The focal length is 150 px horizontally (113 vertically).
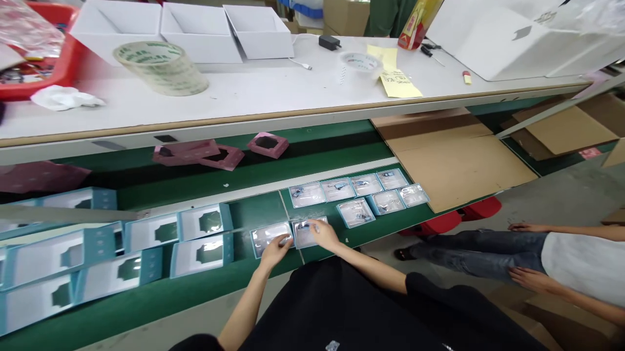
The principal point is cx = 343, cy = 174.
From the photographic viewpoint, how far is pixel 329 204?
0.70 metres

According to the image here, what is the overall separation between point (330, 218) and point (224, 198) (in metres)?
0.47

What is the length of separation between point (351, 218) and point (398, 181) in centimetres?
33.5

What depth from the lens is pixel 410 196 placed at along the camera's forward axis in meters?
0.75

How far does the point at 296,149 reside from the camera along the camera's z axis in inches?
31.46

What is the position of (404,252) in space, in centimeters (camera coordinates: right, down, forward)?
(51.9, 87.4, 130.2)

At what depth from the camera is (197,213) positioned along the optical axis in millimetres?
614

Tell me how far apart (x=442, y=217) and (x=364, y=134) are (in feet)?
3.06

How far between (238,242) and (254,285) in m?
0.28

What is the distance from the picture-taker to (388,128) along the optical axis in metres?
0.95

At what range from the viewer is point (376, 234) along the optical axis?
0.69m

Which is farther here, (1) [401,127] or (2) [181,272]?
(1) [401,127]

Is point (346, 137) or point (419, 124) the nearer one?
point (346, 137)

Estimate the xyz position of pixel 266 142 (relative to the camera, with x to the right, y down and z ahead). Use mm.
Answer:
(-355, -198, 707)

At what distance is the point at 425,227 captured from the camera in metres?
1.07

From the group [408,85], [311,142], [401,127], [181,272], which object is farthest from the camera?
[401,127]

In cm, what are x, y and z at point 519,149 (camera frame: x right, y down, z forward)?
(133.5, -25.5, 115.5)

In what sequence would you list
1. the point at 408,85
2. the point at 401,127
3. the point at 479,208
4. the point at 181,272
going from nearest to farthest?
the point at 408,85, the point at 181,272, the point at 401,127, the point at 479,208

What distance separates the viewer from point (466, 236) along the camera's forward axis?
1.08 m

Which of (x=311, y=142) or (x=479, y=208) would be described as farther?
(x=479, y=208)

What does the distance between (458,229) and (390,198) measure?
1.84 meters

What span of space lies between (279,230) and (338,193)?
11.91 inches

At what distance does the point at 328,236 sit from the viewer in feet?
1.53
